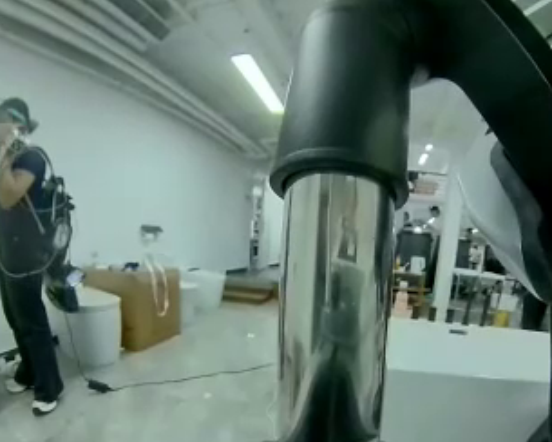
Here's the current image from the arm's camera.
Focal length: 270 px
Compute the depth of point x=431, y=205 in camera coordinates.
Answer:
4254 millimetres
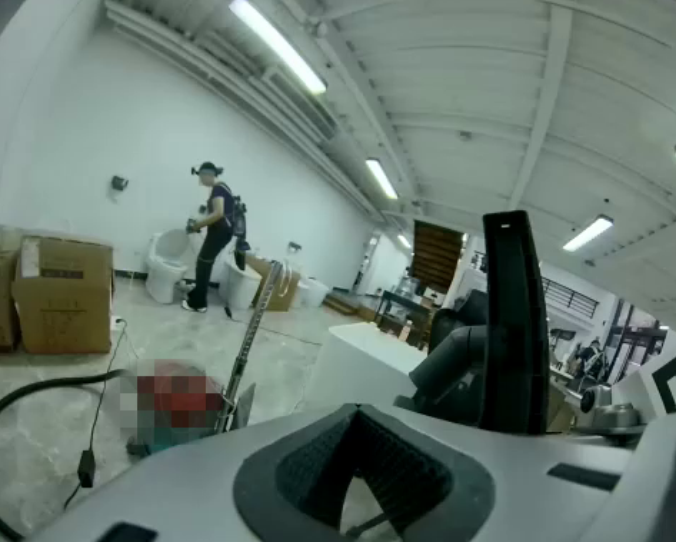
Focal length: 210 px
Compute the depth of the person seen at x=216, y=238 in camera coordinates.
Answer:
2105 millimetres
